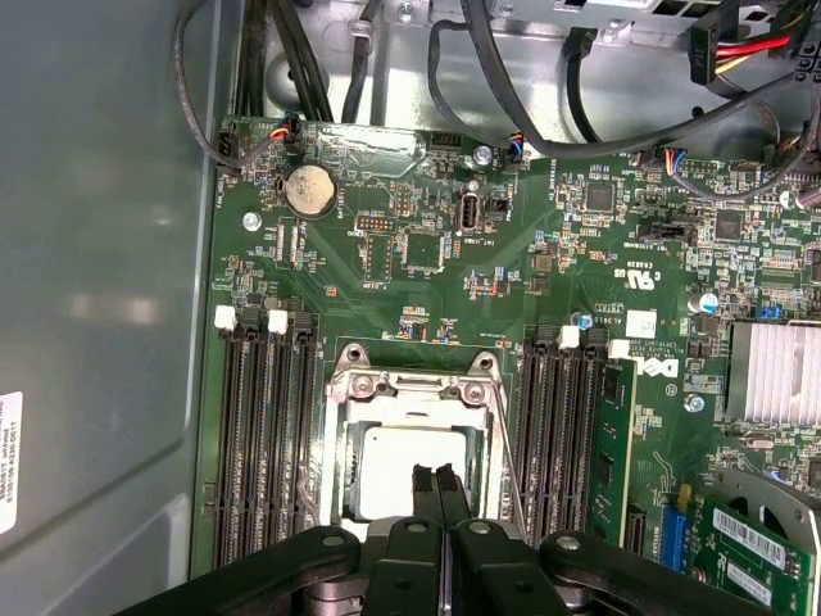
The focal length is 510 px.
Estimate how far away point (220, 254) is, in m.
0.214
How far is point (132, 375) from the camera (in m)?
0.162
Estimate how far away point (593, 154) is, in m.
0.211
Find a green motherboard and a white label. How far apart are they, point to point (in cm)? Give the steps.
Green motherboard: pixel (574, 270), depth ≈ 22.0 cm
White label: pixel (727, 525), depth ≈ 18.7 cm
Gap across the image ≈ 10.9 cm
Depth gap = 22.0 - 18.7 = 3.3 cm
Distance = sqrt(gap across the image^2 + depth gap^2) = sqrt(10.9^2 + 3.3^2) = 11.4 cm
